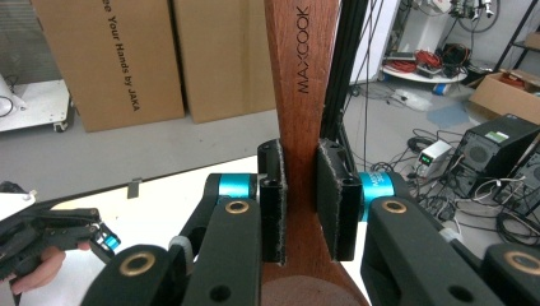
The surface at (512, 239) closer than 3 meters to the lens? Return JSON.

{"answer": true}

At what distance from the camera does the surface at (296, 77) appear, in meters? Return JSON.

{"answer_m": 0.09}

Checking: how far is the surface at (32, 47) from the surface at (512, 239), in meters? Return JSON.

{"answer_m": 3.23}

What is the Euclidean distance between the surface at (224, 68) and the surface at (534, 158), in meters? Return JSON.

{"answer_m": 1.66}

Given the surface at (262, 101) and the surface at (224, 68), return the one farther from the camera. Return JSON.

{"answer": "surface at (262, 101)"}

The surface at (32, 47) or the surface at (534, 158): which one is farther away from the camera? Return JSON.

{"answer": "surface at (32, 47)"}

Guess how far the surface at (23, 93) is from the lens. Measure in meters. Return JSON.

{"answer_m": 1.96}

